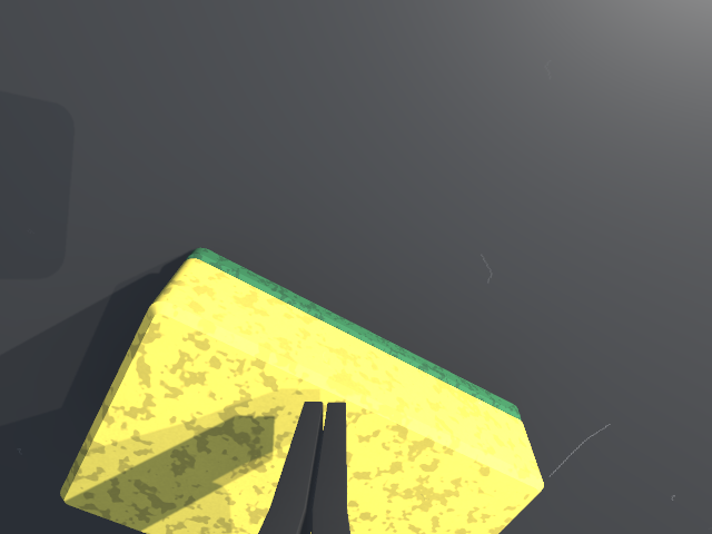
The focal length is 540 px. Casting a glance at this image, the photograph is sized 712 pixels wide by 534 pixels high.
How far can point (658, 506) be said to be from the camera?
188 millimetres

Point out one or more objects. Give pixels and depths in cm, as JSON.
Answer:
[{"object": "sponge", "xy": [243, 402], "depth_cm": 13.2}]

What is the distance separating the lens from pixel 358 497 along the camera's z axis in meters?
0.145

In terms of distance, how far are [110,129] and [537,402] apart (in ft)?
0.477

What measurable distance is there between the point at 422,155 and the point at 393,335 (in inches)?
2.15

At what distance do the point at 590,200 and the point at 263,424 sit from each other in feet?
0.335

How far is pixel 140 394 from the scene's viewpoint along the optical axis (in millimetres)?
132

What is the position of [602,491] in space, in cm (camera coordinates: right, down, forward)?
(8.7, 7.9, 18.6)

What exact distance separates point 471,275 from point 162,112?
0.298 feet

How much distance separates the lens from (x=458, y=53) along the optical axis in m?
0.127

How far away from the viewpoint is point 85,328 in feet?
0.539

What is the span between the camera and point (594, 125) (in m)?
0.133

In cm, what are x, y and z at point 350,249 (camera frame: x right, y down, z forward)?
(-0.1, -0.5, 15.0)

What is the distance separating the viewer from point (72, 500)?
0.487 ft

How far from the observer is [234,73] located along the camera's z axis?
5.18 inches
